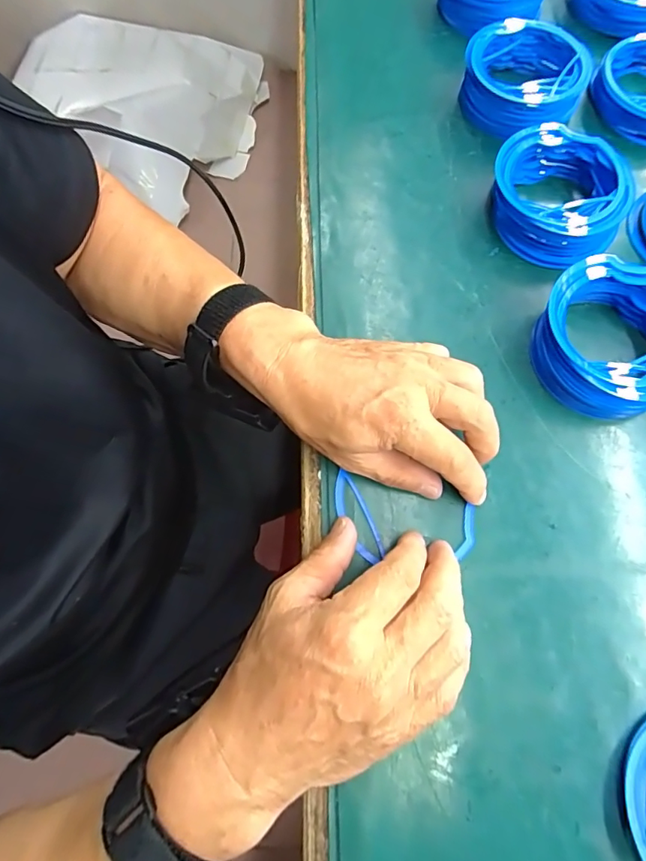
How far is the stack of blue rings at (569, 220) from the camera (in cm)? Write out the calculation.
Edges: (561, 123), (561, 269)
Physical size ≈ 11.2 cm
Apparent size = 269 − 123 = 146 px
Focal length ≈ 480 px
Distance from the camera = focal length × physical size / apparent size = 480 × 11.2 / 146 = 36.8 cm
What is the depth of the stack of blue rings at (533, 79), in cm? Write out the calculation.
Edges: (462, 78), (591, 78)
Physical size ≈ 11.0 cm
Apparent size = 591 − 462 = 129 px
Distance from the camera = focal length × physical size / apparent size = 480 × 11.0 / 129 = 40.9 cm
